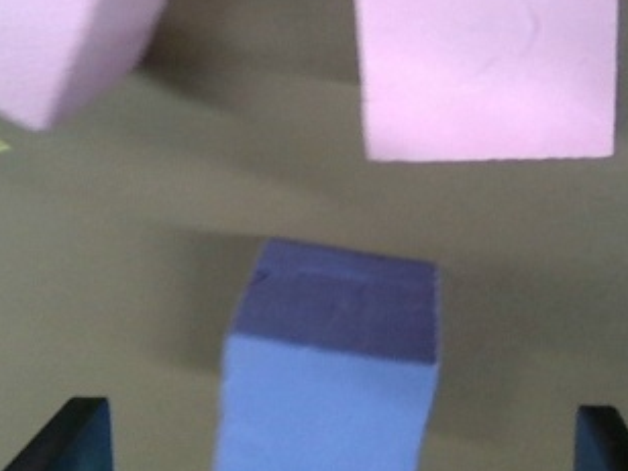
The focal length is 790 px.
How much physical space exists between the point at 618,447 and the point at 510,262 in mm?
140

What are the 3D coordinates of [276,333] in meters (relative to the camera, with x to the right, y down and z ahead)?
(-0.010, 0.027, 0.230)

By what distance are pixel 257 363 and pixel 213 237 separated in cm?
6.5

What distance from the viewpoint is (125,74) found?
10.16 inches

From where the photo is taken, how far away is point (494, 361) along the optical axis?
287mm

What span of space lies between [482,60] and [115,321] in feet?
0.596

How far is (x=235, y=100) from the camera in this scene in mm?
256

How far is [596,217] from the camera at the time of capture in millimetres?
255

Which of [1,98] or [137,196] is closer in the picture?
[1,98]

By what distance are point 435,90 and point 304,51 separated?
0.238ft

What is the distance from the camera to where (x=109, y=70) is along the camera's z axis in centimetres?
22.6

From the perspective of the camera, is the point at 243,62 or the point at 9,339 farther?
the point at 9,339

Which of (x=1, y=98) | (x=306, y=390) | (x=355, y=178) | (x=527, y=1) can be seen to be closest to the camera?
(x=527, y=1)

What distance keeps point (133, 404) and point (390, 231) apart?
0.414ft

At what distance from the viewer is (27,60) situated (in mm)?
193

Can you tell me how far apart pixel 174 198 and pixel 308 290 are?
2.38 inches

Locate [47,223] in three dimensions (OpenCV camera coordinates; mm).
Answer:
(-93, -5, 289)

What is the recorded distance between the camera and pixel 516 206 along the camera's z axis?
25.8 cm

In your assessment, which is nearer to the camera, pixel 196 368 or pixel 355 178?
pixel 355 178

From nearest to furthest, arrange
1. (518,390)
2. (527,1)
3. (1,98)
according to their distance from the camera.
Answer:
1. (527,1)
2. (1,98)
3. (518,390)

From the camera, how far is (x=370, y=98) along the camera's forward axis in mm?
187

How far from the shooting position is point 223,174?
0.269 m

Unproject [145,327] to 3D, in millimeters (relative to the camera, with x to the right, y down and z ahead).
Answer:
(-61, 33, 303)
